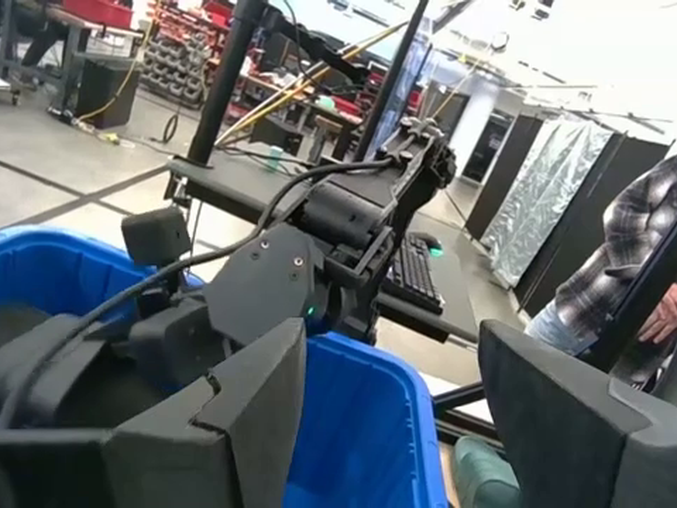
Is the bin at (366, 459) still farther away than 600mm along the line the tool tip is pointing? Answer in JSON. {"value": false}
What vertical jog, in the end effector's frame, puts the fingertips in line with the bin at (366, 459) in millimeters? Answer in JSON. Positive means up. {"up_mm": -304}
